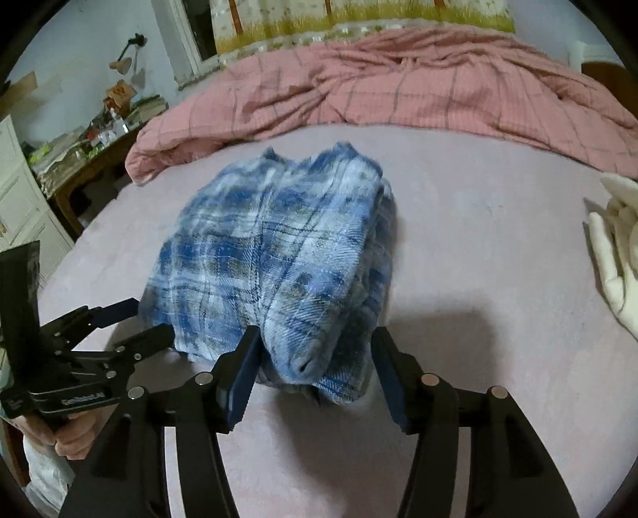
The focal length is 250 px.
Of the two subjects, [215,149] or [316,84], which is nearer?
[316,84]

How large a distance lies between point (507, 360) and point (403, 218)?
16.1 cm

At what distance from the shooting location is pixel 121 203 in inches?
22.17

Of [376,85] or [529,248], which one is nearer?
[529,248]

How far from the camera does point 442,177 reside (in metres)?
0.263

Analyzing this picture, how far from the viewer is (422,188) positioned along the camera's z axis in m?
0.256

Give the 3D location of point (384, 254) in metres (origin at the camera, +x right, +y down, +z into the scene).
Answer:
(0.048, -0.011, 0.173)

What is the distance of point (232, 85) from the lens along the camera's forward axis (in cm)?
46.3

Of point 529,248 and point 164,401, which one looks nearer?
point 164,401

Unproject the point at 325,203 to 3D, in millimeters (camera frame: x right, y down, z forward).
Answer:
(5, -40, 143)

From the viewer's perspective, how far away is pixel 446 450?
4.3 cm

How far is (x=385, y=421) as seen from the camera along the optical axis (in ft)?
0.381

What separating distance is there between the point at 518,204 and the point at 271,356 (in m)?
0.292

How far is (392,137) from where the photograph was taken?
36.8 centimetres

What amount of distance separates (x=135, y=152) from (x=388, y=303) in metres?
0.782

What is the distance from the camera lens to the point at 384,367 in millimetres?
91

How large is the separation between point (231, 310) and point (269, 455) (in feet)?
0.299
